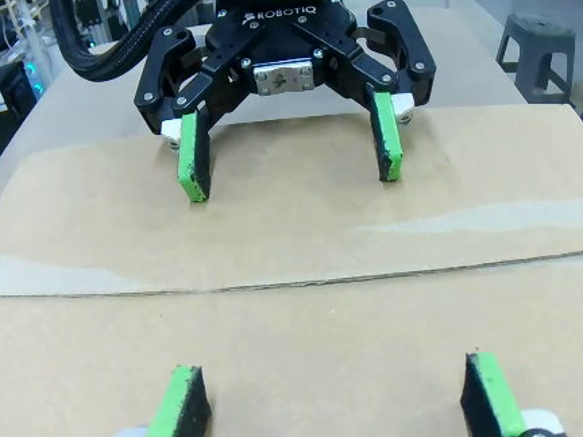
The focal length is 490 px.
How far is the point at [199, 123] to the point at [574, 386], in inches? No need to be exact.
8 inches.

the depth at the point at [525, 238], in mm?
195 millimetres.

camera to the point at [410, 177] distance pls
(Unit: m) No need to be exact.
0.23 metres.

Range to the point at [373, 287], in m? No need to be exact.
0.19 metres.

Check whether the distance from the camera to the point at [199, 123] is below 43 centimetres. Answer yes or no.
Yes.

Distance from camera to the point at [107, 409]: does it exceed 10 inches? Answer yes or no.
No.

